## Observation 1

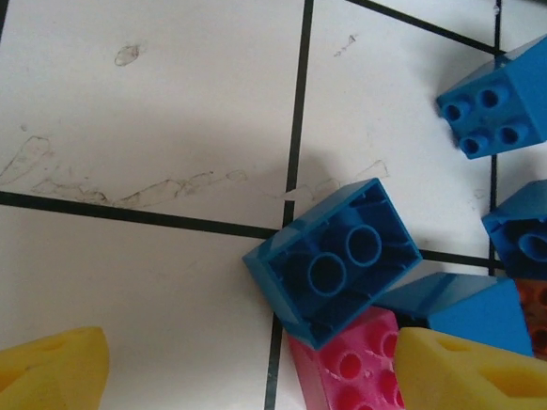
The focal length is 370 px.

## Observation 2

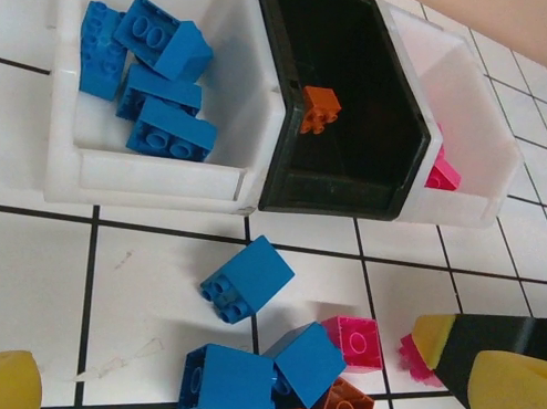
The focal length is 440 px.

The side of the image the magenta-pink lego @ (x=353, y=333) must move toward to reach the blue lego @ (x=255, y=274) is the left.
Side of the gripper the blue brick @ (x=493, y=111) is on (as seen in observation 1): right
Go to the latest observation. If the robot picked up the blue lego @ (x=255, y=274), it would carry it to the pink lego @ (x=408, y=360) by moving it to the right in the frame.
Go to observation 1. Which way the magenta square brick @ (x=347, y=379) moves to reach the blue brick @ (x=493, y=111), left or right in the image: right.
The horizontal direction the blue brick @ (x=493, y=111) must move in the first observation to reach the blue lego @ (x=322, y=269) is left.
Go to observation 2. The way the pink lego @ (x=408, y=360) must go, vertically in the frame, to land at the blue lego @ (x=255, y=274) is up.
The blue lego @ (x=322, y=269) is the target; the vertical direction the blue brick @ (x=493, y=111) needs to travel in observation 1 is down.
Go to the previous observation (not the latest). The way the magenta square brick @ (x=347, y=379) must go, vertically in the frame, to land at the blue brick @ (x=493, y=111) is up.
